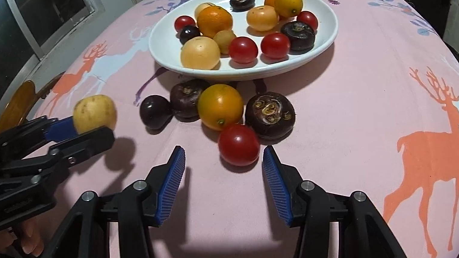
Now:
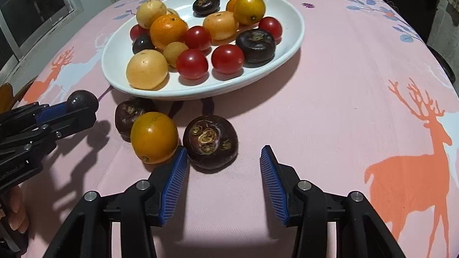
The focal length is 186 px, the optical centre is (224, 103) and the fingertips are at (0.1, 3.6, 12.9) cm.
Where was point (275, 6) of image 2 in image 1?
[308, 1]
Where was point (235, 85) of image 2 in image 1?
[284, 67]
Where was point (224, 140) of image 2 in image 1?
[285, 112]
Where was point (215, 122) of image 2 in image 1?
[276, 96]
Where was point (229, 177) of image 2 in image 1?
[288, 147]
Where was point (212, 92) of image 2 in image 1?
[265, 72]
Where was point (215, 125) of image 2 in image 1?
[276, 100]
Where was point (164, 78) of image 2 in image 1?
[218, 62]
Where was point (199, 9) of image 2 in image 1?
[237, 4]
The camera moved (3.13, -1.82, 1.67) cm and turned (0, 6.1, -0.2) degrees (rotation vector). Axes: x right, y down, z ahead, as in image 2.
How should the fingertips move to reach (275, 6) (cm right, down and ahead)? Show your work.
Match in image 1: (308, 1)
Lens distortion: too large to triangulate
Depth ≈ 23.6 cm
Right of the camera ≈ 7.4 cm
Down from the camera ≈ -14.1 cm
Offset = (right, down, depth) − fingertips = (7.4, -14.1, 23.6) − (0.1, 3.6, 12.9) = (7.3, -17.7, 10.7) cm
Would the fingertips close on that exact spot? no
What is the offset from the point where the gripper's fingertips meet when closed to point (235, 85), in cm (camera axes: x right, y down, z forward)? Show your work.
Match in image 1: (284, 67)
Lens distortion: too large to triangulate
Depth ≈ 13.4 cm
Right of the camera = (x − centre x) × depth ÷ focal length = (235 − 224) × 13.4 ÷ 186 = 0.8 cm
Down from the camera = (y − centre y) × depth ÷ focal length = (85 − 103) × 13.4 ÷ 186 = -1.3 cm
Offset = (right, down, depth) − fingertips = (0.8, -1.3, 13.4) − (0.1, 3.6, 12.9) = (0.7, -4.9, 0.5) cm
Would the fingertips close on that exact spot? no
